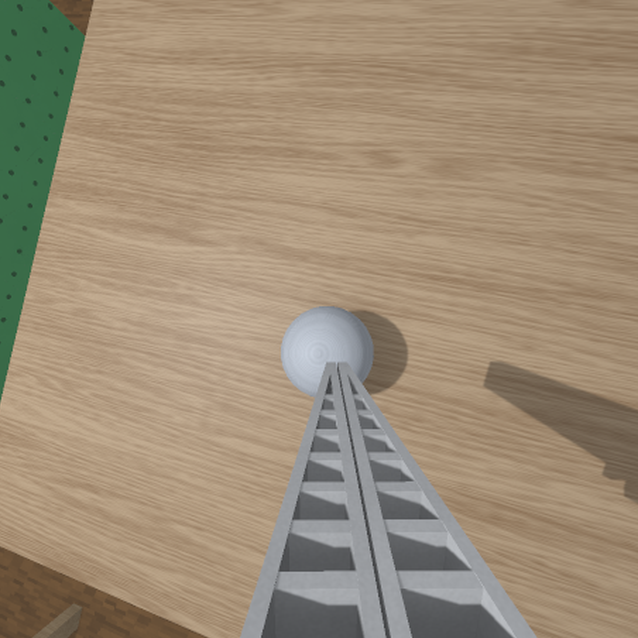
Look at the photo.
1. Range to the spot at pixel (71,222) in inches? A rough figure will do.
About 14 in
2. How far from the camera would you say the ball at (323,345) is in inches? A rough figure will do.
About 9 in
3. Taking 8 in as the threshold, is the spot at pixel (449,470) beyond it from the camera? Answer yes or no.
Yes
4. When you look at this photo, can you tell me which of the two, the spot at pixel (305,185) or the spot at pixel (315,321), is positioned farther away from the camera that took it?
The spot at pixel (305,185)
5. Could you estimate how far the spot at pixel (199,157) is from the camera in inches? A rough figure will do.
About 13 in
